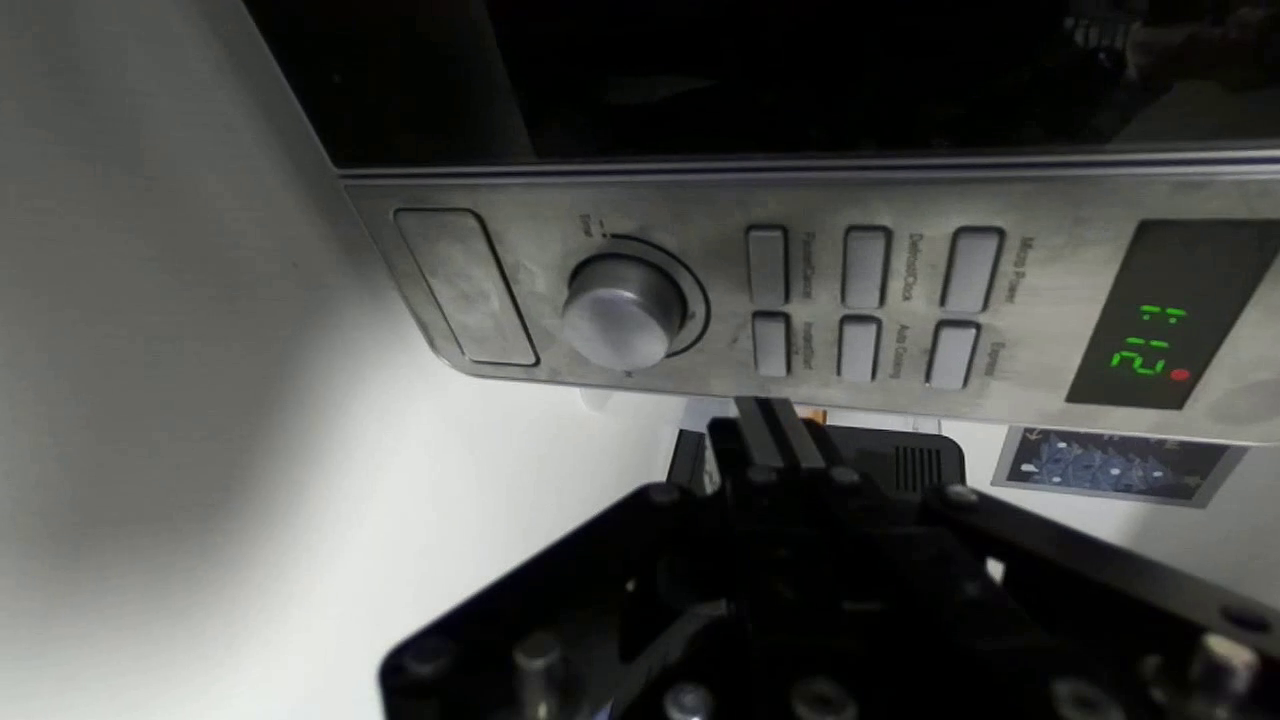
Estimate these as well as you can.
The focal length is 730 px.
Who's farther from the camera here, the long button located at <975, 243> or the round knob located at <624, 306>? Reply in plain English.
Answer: From the camera's viewpoint, the farther of the long button located at <975, 243> and the round knob located at <624, 306> is the round knob.
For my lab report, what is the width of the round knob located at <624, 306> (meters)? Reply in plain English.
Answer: The span of the round knob located at <624, 306> from edge to edge is 0.028 m.
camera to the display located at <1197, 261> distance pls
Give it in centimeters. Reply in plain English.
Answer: Measured from the camera, the display located at <1197, 261> is 13.9 cm away.
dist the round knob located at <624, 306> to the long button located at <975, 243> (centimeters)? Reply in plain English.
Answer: As the crow flies, the round knob located at <624, 306> to the long button located at <975, 243> is 7.6 cm.
